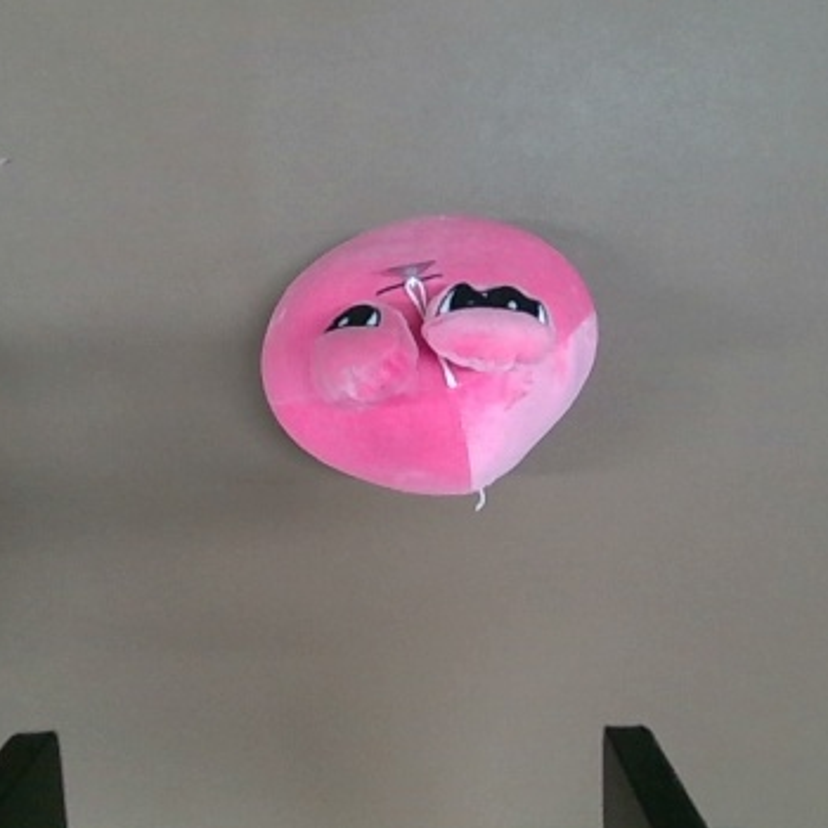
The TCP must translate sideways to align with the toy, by 2.9 centimeters to the right.
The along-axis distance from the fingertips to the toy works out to 27.0 centimeters.
